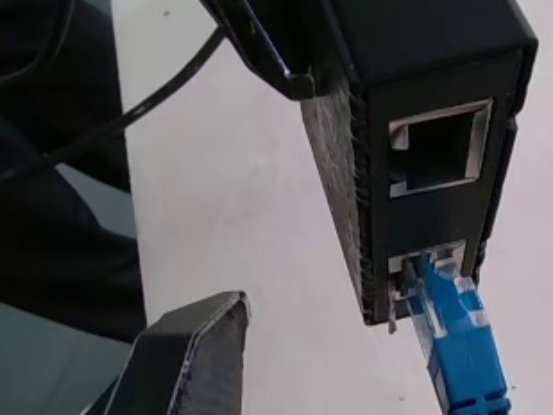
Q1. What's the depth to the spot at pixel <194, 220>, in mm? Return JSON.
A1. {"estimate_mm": 317}

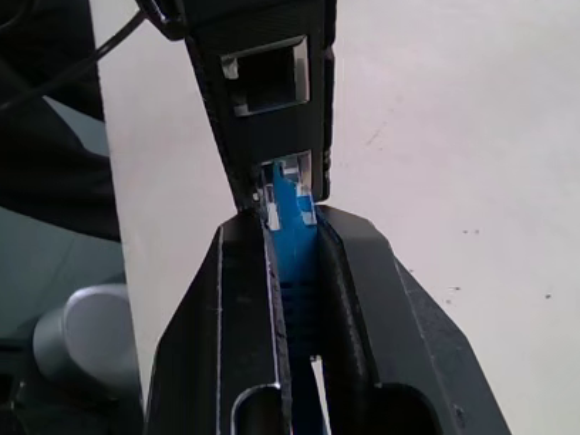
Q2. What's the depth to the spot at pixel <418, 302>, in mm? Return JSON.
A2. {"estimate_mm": 72}

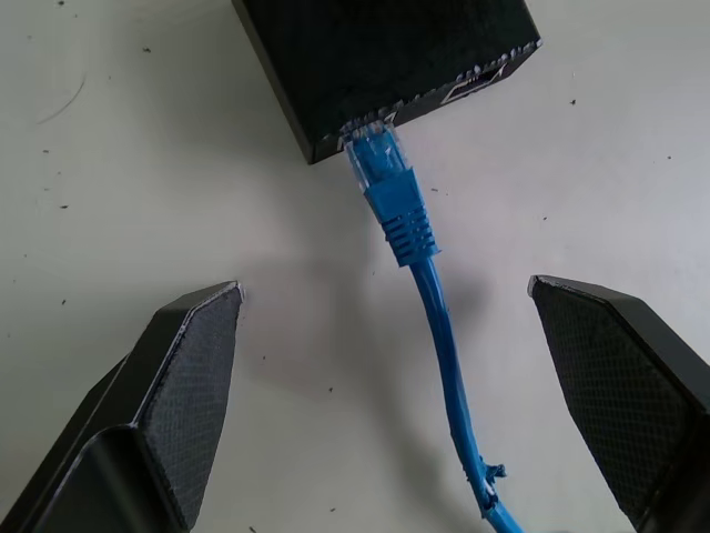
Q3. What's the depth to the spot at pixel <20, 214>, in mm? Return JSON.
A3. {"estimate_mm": 102}

